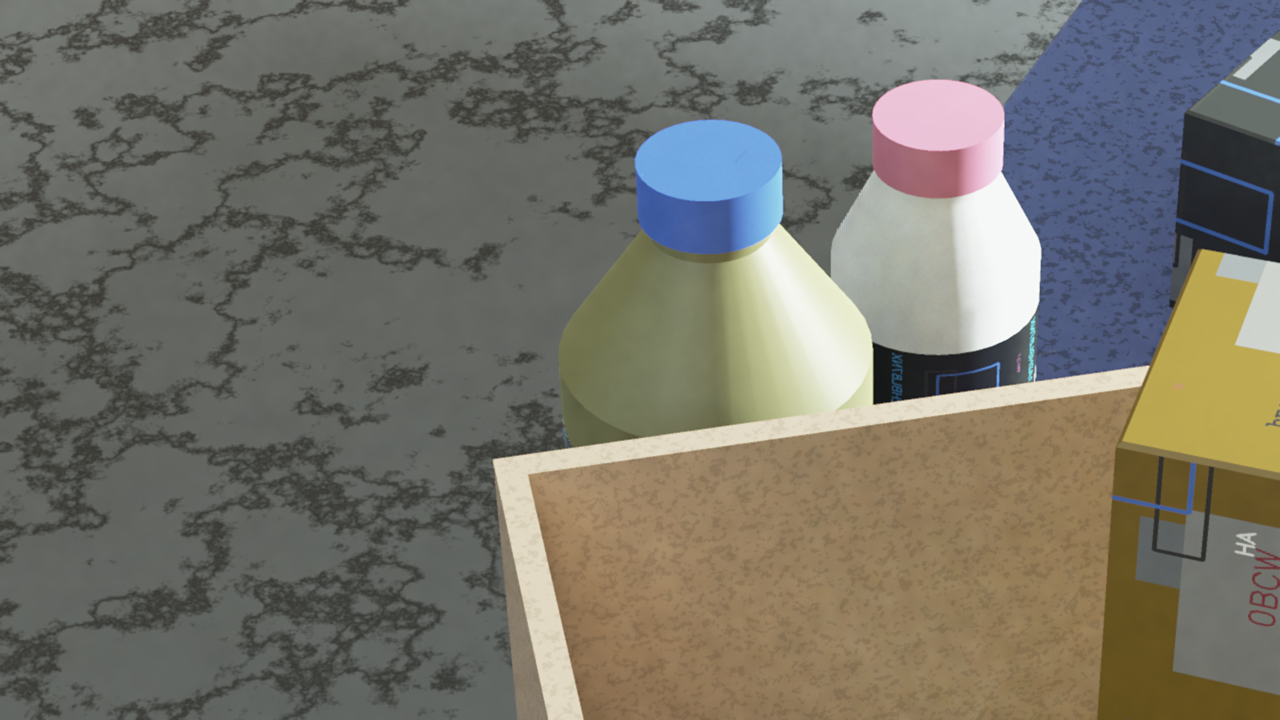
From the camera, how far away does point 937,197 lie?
2.229 ft

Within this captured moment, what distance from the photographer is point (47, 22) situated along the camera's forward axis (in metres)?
2.301

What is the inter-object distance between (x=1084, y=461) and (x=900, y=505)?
39 mm

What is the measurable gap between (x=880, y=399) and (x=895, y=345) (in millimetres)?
18

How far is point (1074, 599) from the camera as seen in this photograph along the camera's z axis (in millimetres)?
640

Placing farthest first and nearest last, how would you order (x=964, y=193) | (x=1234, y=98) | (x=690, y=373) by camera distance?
(x=1234, y=98) > (x=964, y=193) > (x=690, y=373)

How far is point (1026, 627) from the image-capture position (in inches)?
25.29

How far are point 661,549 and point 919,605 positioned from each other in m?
0.061

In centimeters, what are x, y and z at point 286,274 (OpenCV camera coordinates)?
(-23.9, -5.8, 201.9)

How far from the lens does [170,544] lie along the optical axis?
180.0cm

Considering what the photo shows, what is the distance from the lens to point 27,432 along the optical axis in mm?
1894

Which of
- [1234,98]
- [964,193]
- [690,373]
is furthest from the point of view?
[1234,98]

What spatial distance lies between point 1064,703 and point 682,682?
0.088 meters

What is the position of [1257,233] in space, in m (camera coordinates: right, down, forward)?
(0.164, -0.034, 0.794)

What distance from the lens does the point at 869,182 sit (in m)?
0.697

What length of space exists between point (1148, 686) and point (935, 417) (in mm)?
129

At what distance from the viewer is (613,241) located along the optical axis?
203.4cm

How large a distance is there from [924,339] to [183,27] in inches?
65.58

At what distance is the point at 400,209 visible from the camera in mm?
2076

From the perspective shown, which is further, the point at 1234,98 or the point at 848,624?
the point at 1234,98

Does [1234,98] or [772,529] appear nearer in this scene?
[772,529]

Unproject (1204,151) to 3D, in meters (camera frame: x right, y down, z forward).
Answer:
(0.150, -0.055, 0.792)

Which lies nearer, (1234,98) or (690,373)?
(690,373)
